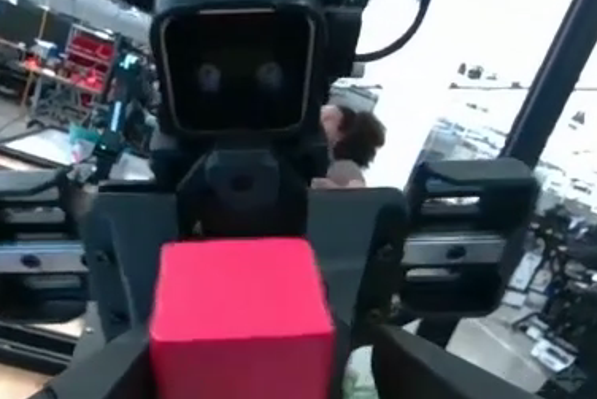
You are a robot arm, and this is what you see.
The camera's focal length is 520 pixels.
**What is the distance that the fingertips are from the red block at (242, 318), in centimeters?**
1.9

